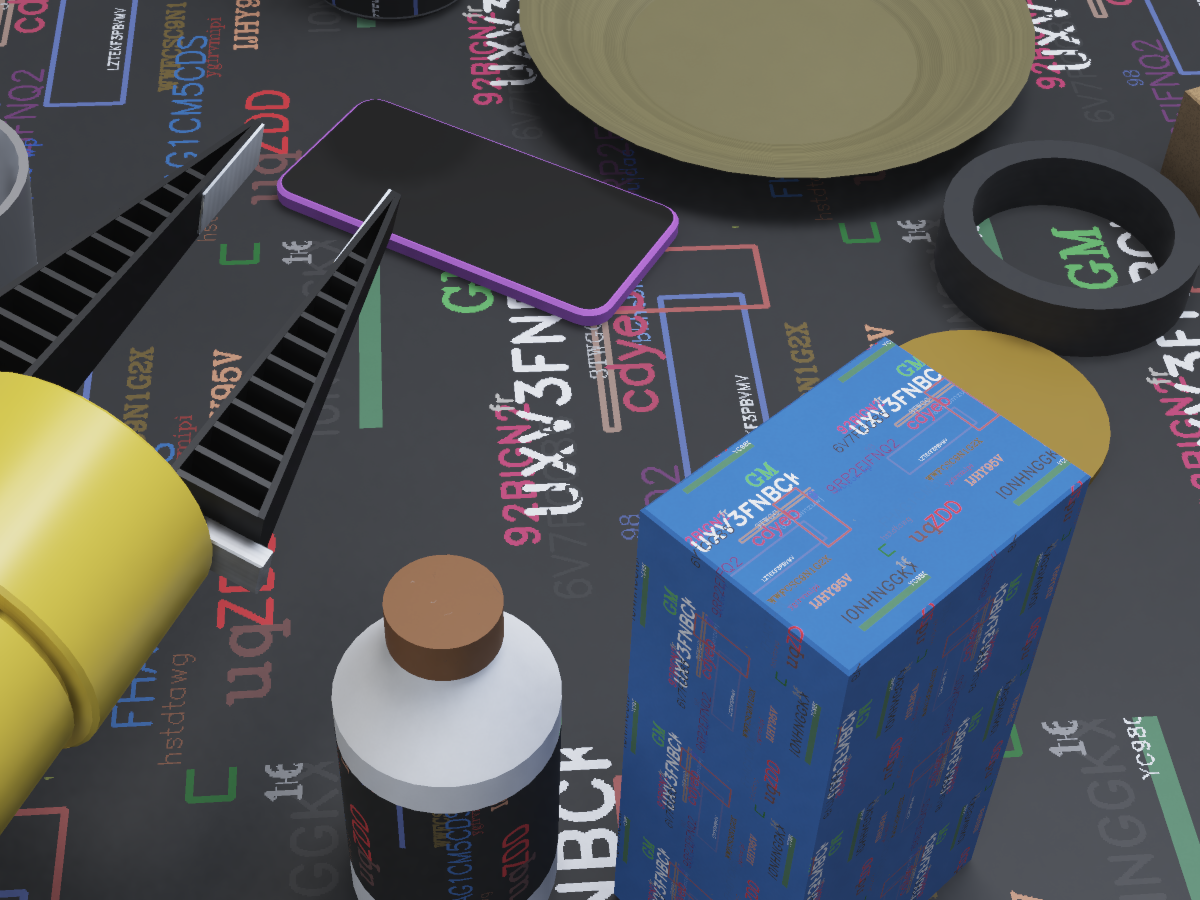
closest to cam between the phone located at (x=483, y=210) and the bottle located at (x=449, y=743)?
the bottle
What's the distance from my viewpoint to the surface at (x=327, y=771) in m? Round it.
about 0.60 meters
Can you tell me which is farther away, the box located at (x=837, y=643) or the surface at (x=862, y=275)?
the surface at (x=862, y=275)
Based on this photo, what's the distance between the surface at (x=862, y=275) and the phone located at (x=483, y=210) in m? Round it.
about 0.15 meters
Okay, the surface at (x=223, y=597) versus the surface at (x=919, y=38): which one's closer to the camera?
the surface at (x=223, y=597)
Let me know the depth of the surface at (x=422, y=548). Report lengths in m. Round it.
about 0.66 meters
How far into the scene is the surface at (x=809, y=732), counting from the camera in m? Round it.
about 0.45 meters
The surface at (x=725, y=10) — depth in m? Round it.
about 0.87 meters
